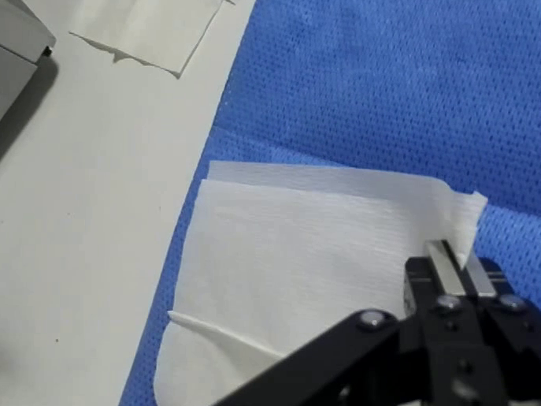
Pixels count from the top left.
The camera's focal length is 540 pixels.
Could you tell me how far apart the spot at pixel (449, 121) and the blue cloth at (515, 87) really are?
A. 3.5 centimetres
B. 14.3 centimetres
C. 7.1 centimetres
A.
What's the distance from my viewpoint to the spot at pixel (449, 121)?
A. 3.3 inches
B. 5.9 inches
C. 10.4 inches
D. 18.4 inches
C.
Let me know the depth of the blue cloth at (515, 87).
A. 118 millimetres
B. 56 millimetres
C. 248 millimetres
C.
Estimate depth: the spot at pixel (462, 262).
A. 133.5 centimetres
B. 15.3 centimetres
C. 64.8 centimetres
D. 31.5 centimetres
B.
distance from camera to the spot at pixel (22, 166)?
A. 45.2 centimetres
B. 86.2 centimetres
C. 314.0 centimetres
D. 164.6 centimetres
A.
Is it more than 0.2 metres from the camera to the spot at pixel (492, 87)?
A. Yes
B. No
A.
